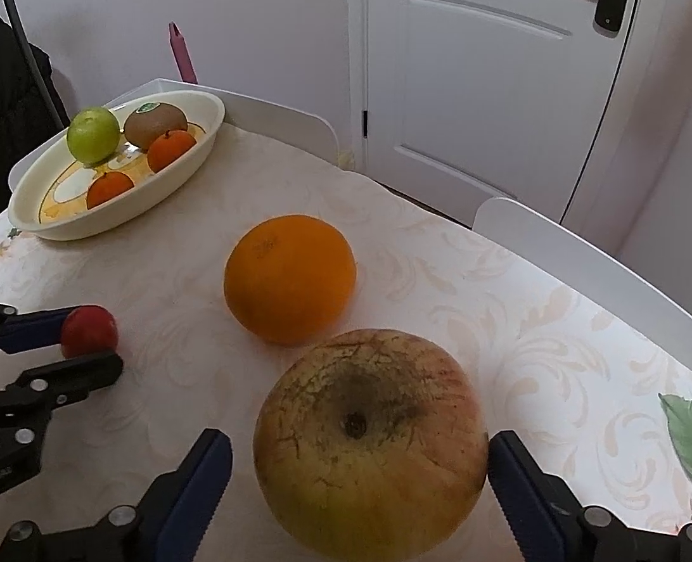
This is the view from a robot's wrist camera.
Input: Would you say point column 502, row 314 or point column 243, row 57 is farther from the camera?
Output: In terms of distance to the camera, between point column 502, row 314 and point column 243, row 57 the larger belongs to point column 243, row 57.
Input: Would you say point column 162, row 85 or point column 437, row 218 is farther from the camera?
Output: In terms of distance to the camera, between point column 162, row 85 and point column 437, row 218 the larger belongs to point column 162, row 85.
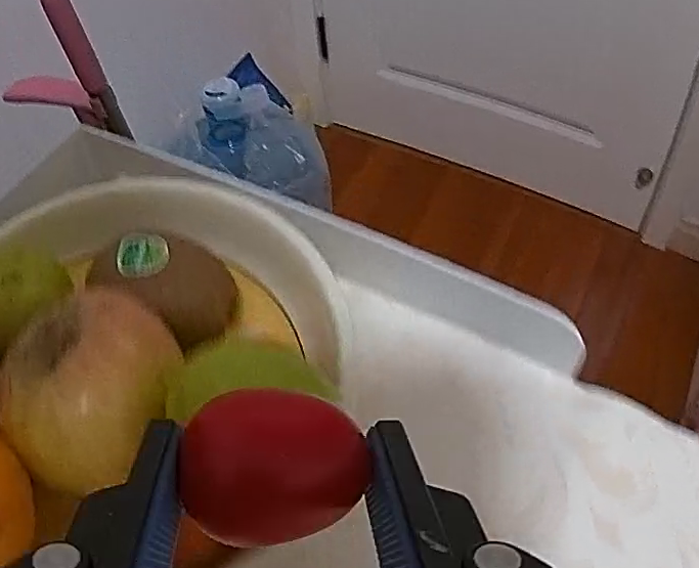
Input: Would you say point column 541, row 183 or point column 209, row 367 is farther from the camera?
Output: In terms of distance to the camera, between point column 541, row 183 and point column 209, row 367 the larger belongs to point column 541, row 183.
Input: Would you say point column 99, row 531 or point column 209, row 78 is farther from the camera?
Output: In terms of distance to the camera, between point column 99, row 531 and point column 209, row 78 the larger belongs to point column 209, row 78.
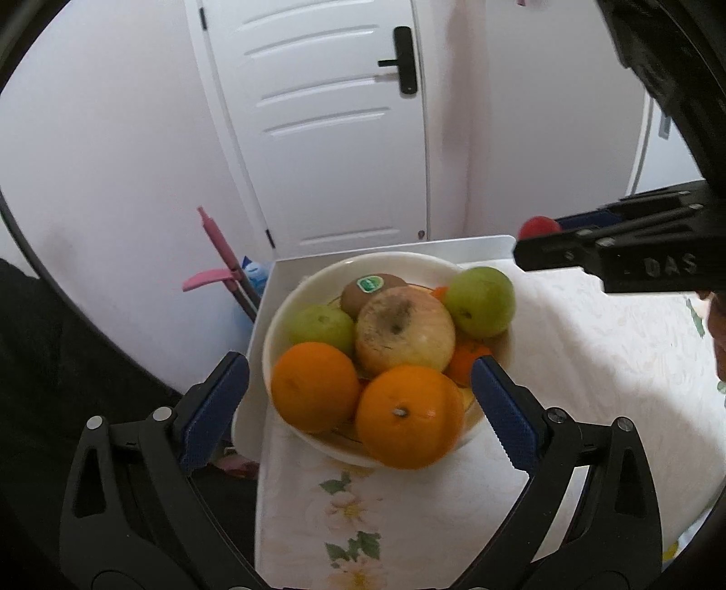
Input: Would you say point column 554, row 123 or point column 378, row 321 is farther from the camera?
Output: In terms of distance to the camera, between point column 554, row 123 and point column 378, row 321 the larger belongs to point column 554, row 123.
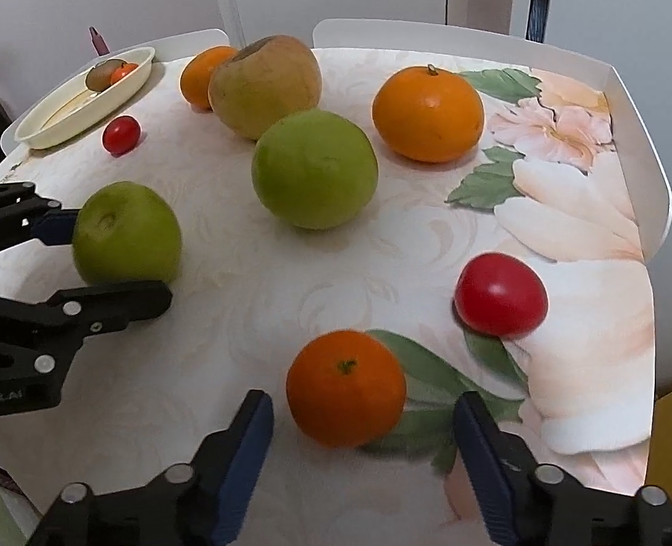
Input: Would you say point column 652, row 245 or point column 292, row 383 is farther from the camera?
Output: In terms of distance to the camera, between point column 652, row 245 and point column 292, row 383 the larger belongs to point column 652, row 245.
